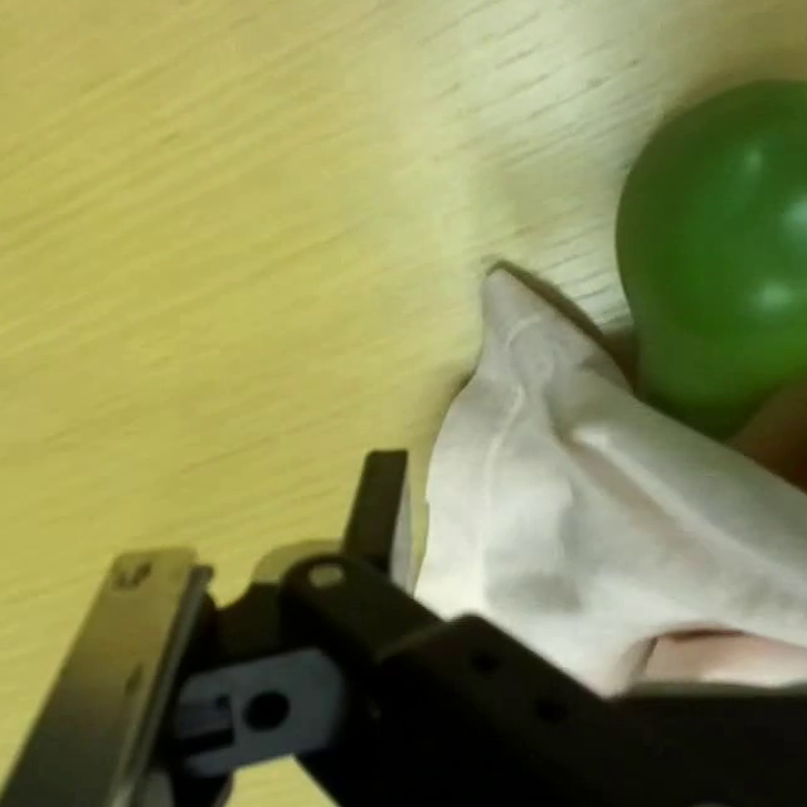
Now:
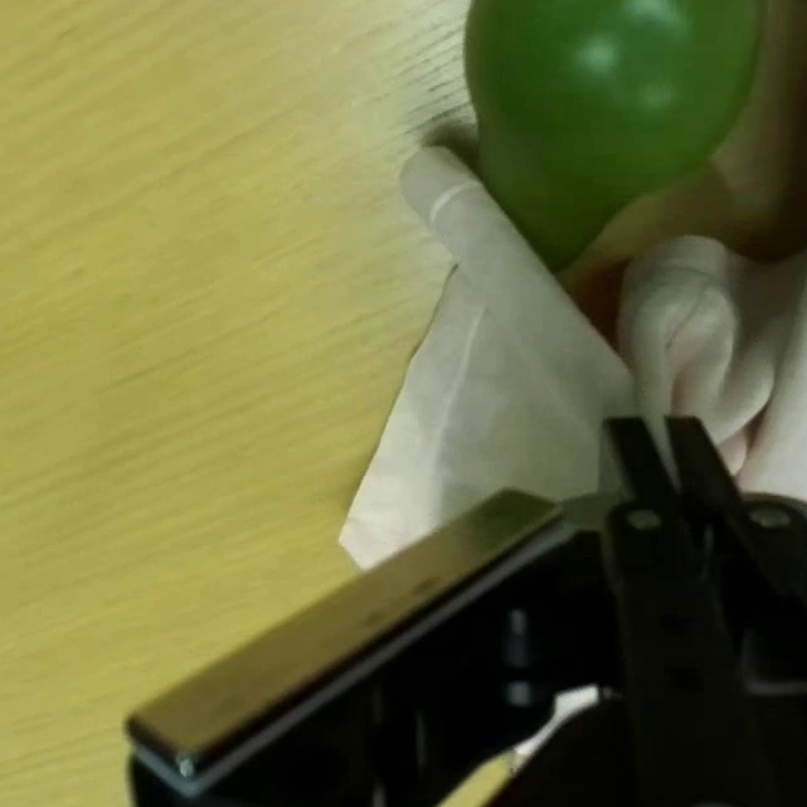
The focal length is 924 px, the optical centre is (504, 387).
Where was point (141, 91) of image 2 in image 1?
[234, 194]
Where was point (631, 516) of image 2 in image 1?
on the gripper
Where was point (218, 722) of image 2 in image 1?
on the gripper
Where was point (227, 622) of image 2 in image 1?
hidden
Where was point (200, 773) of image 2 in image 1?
on the gripper
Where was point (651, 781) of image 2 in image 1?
on the gripper
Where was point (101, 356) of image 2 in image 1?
[176, 441]
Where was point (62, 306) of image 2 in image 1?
[142, 391]
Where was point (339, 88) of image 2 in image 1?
[425, 199]
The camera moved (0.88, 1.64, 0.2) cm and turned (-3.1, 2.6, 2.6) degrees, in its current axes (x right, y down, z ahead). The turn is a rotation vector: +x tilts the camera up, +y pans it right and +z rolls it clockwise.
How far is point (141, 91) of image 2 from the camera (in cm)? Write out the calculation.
Same point in image 1: (234, 194)
Lens distortion: small
Without the rotation = (234, 194) rotated by (3.1, -2.6, -2.6) degrees = (174, 152)
Disparity in y = 152 - 91 = 61 px
Pixels from centre = 152 - 387 = -235 px
Depth = (focal length × move down - pixels from centre × move ahead) / disparity = (924 × 1.64 - (-235) × 0.2) / 61 = (1515.36 - (-47)) / 61 = 1562.36 / 61 = 25.6 cm
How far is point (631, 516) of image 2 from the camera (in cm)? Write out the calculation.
Same point in image 1: it moves with the camera, so can't triangulate
Depth ≈ 13.0 cm
